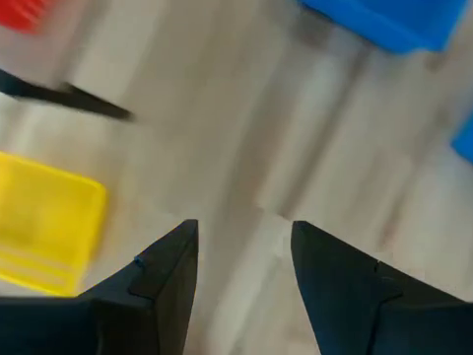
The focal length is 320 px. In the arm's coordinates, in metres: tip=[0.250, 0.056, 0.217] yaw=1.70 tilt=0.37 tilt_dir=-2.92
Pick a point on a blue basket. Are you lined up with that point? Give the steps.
Blue basket: at (387, 20)
Going straight down, the gripper lands at: (240, 201)
Gap right in the image ≈ 0.134 m
Gap up in the image ≈ 0.167 m
Image right, in the arm's axes = (cos(yaw), sin(yaw)) = (cos(1.70), sin(1.70)) = (-0.129, 0.992)
Image up, in the arm's axes = (-sin(yaw), cos(yaw)) = (-0.992, -0.129)
Move = gap right * image right + gap up * image up = 0.134 * (-0.129, 0.992) + 0.167 * (-0.992, -0.129) = (-0.183, 0.111) m
New position = tip + move = (0.250, 0.056) + (-0.183, 0.111) = (0.067, 0.167) m
Distance to move = sqrt((-0.183)^2 + 0.111^2) = 0.214 m
Lined up (within 0.02 m)? 0.214 >= 0.02, so no
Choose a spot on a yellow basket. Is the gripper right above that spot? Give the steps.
Yellow basket: at (17, 212)
Going straight down, the gripper lands at: (240, 201)
Gap right in the image ≈ -0.247 m
Gap up in the image ≈ -0.012 m
Image right, in the arm's axes = (cos(yaw), sin(yaw)) = (cos(1.70), sin(1.70)) = (-0.129, 0.992)
Image up, in the arm's axes = (-sin(yaw), cos(yaw)) = (-0.992, -0.129)
Move = gap right * image right + gap up * image up = -0.247 * (-0.129, 0.992) + (-0.012) * (-0.992, -0.129) = (0.044, -0.243) m
New position = tip + move = (0.250, 0.056) + (0.044, -0.243) = (0.294, -0.187) m
Distance to move = sqrt(0.044^2 + (-0.243)^2) = 0.247 m
Lined up (within 0.02 m)? 0.247 >= 0.02, so no
